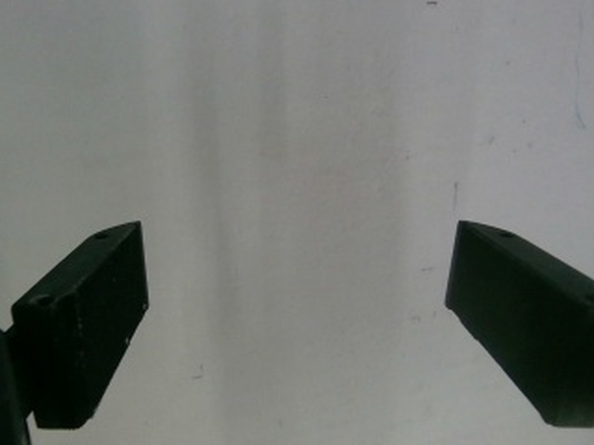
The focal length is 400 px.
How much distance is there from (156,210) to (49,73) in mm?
71

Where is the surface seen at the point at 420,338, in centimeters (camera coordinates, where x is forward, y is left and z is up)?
(22.5, -6.6, -6.3)

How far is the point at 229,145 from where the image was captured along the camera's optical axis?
0.587 feet

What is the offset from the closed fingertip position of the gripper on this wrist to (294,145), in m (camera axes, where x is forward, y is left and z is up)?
(0.073, 0.000, 0.042)

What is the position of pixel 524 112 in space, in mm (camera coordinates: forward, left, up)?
(207, -111, 54)

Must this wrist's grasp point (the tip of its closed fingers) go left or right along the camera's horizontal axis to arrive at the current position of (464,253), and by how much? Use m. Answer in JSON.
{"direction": "right", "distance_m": 0.041}

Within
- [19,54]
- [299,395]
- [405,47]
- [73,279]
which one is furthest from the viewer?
[299,395]

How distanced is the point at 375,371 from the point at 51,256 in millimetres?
175

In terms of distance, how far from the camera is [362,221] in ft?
0.661

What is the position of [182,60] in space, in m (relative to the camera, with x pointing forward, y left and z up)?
(0.167, 0.048, 0.069)

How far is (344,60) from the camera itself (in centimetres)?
18.2

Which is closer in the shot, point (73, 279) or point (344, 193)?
point (73, 279)

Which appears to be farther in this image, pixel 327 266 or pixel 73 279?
pixel 327 266

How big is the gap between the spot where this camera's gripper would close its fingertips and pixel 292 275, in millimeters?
89

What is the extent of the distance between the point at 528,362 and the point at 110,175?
16.2cm

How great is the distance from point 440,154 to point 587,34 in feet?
0.294

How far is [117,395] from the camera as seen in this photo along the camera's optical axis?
19.5 cm

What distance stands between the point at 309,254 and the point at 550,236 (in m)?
0.133

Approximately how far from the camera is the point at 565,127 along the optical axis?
214 mm

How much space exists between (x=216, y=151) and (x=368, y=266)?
0.095 meters

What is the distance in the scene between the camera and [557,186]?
22.1 cm

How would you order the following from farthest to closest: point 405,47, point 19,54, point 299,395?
point 299,395 > point 405,47 > point 19,54

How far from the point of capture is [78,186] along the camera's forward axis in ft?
0.554

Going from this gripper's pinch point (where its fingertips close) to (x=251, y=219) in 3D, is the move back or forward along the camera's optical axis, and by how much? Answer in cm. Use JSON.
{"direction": "forward", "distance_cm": 7.6}

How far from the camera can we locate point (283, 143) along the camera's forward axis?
184mm

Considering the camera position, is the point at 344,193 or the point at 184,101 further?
the point at 344,193

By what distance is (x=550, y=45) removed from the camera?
20.2 cm
